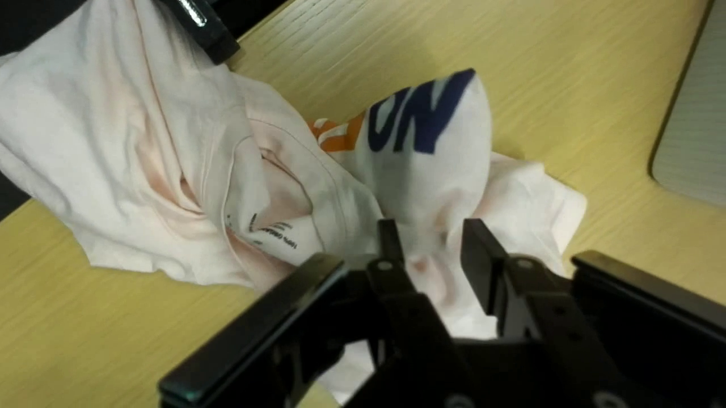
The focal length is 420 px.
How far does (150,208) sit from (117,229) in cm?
2.2

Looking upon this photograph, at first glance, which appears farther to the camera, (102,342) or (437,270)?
(102,342)

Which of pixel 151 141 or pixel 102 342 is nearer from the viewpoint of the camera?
pixel 151 141

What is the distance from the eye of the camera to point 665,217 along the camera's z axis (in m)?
0.32

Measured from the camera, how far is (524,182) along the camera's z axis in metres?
0.25

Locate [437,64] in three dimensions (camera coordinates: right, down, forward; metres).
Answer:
(0.048, -0.092, 0.271)

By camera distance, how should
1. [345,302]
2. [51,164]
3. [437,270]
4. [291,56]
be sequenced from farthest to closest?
[291,56] > [51,164] > [437,270] > [345,302]

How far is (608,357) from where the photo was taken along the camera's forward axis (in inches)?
3.17

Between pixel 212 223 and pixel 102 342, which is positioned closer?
pixel 212 223

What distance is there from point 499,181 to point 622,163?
0.392 ft

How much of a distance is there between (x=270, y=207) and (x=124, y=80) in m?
0.10

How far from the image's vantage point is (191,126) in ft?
0.77

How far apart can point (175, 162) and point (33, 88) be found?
0.242 feet

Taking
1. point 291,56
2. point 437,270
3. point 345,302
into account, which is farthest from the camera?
point 291,56

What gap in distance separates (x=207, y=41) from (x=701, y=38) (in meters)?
0.32

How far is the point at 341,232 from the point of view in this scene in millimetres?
220

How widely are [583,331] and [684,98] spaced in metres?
0.27

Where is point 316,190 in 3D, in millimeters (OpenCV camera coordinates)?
(-27, -9, 237)

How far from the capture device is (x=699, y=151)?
0.26 m

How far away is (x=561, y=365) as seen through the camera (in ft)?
0.26

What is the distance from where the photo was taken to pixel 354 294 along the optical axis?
0.12 m

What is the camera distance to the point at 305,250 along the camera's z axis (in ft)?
0.71

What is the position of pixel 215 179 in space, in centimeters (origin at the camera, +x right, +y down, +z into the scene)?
(-8.3, -1.5, 23.4)
